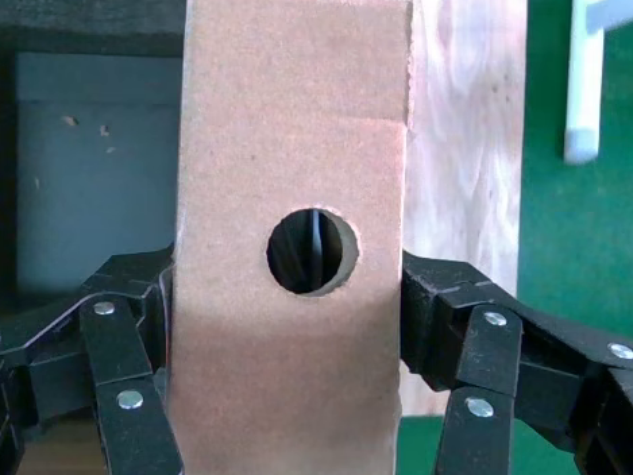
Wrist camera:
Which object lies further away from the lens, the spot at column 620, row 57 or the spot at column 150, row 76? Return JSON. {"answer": "spot at column 620, row 57"}
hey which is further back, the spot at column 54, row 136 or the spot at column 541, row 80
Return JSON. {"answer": "spot at column 541, row 80"}
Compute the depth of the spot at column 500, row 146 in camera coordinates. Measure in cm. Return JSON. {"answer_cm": 108.6}
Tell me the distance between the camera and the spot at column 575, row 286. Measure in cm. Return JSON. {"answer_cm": 125.8}
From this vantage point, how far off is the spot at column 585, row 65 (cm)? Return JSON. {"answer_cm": 117.3}
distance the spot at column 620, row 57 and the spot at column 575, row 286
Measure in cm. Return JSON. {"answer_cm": 45.6}
